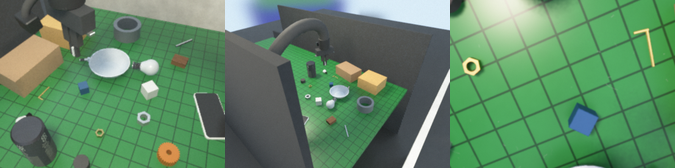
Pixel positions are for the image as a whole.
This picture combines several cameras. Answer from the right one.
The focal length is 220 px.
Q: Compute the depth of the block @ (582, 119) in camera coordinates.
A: 0.267 meters
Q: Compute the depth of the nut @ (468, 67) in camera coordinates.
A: 0.275 meters
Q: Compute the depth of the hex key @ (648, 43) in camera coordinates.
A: 0.276 meters
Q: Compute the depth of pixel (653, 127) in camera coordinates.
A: 0.298 meters
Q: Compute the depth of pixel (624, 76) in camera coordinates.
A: 0.285 meters
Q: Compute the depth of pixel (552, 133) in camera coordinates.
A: 0.298 meters
